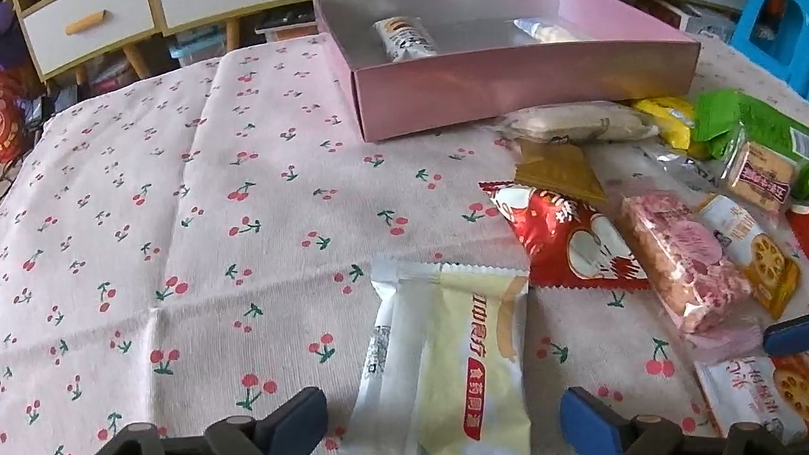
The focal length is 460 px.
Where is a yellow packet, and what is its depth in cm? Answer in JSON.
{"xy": [551, 167], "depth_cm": 18.7}
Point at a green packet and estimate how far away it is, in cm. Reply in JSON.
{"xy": [724, 111], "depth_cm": 24.4}
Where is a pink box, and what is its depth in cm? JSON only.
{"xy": [489, 70], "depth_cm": 23.3}
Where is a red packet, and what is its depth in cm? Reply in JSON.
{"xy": [575, 247], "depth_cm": 17.2}
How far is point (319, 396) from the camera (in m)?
0.136
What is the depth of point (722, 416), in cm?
14.7
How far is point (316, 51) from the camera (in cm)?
34.5
